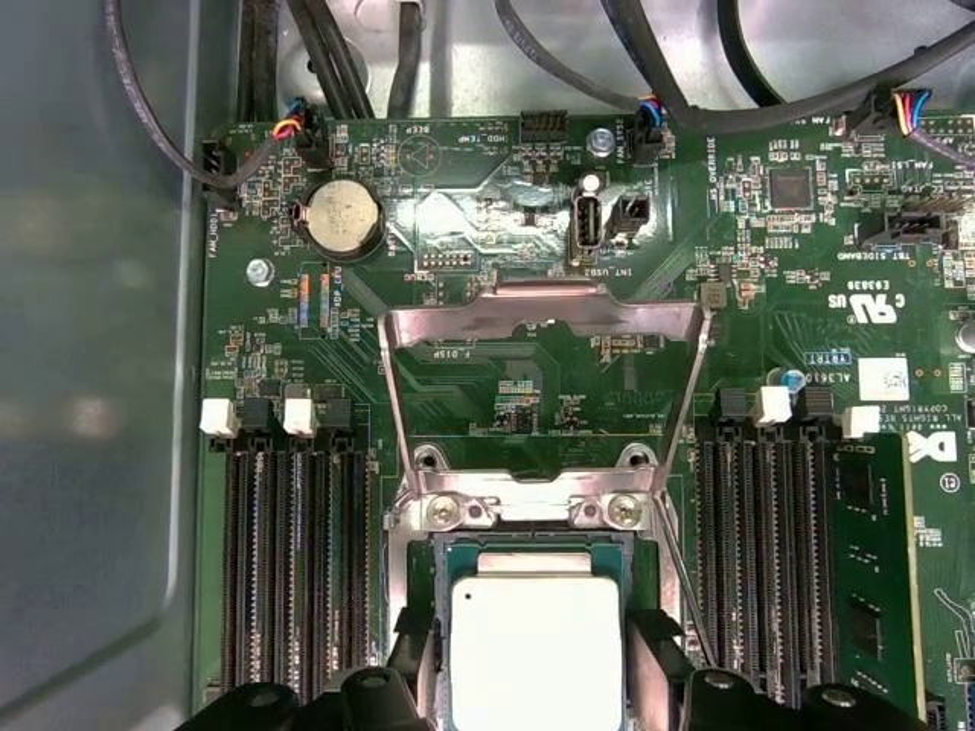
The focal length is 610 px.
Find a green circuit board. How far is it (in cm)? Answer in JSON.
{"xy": [750, 235], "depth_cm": 16.4}
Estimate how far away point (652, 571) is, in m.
0.16
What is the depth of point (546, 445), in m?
0.16
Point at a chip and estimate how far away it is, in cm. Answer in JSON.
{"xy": [789, 183], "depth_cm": 16.5}
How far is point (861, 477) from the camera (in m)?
0.14
